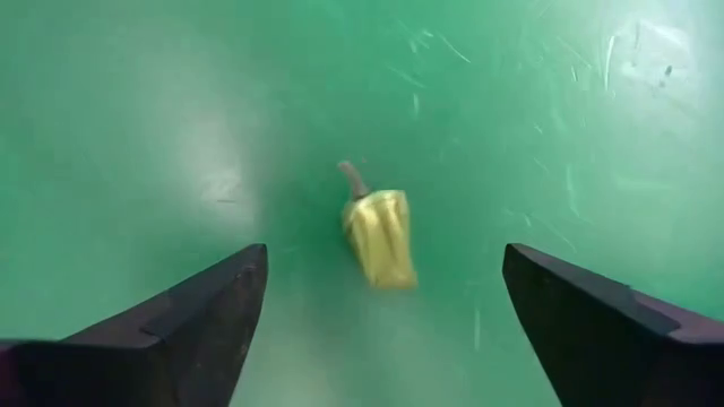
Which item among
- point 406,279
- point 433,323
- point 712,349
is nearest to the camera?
point 712,349

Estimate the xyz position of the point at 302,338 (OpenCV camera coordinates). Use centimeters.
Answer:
(-2.3, 5.3, 14.5)

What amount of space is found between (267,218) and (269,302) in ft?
0.107

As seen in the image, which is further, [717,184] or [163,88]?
[717,184]

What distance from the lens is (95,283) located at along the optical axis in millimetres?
132

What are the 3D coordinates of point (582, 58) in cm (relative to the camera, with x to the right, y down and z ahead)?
(9.8, -6.5, 16.1)

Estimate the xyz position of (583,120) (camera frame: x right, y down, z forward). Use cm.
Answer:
(9.9, -3.8, 16.2)

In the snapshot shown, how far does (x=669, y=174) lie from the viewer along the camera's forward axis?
0.169 meters

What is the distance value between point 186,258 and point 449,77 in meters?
0.126

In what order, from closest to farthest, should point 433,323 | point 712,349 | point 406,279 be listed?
1. point 712,349
2. point 406,279
3. point 433,323

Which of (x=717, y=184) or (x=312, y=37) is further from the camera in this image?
(x=717, y=184)

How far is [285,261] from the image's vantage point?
0.468 feet

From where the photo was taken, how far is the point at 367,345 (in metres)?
0.149

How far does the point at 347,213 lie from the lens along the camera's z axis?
0.134 m

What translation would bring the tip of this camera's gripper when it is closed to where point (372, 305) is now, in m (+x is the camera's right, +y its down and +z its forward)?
(-0.005, 0.023, 0.040)

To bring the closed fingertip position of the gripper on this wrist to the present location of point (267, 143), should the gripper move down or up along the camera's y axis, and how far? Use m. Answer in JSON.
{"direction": "up", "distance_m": 0.042}

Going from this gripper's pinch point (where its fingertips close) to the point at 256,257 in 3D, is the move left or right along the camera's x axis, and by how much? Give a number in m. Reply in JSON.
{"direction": "left", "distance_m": 0.037}

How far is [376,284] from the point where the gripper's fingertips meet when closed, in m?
0.021

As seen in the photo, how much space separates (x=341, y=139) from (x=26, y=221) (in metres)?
0.116

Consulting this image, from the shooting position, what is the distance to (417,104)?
0.150m

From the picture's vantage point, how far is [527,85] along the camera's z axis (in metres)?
0.158

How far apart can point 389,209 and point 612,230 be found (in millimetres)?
113

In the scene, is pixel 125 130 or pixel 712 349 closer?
pixel 712 349

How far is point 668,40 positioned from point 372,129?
0.477 feet

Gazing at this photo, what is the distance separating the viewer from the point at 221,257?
0.452ft

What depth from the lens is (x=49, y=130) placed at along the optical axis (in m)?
0.129

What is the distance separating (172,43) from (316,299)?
0.359 ft
